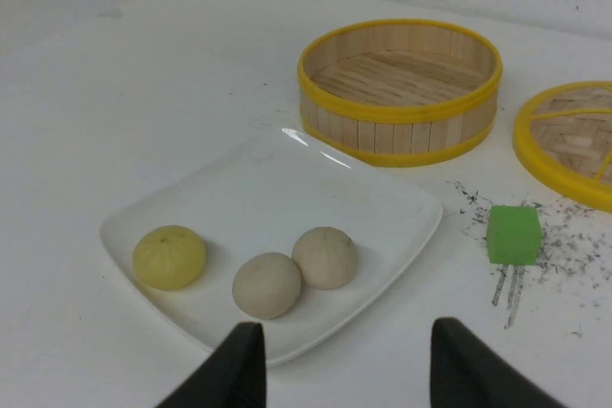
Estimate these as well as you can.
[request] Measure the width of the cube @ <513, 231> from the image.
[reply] 4.3 centimeters
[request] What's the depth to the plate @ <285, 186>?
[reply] 52.9 centimeters
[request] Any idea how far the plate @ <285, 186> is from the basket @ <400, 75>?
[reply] 22.0 centimeters
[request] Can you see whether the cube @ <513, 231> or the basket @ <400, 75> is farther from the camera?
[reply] The basket
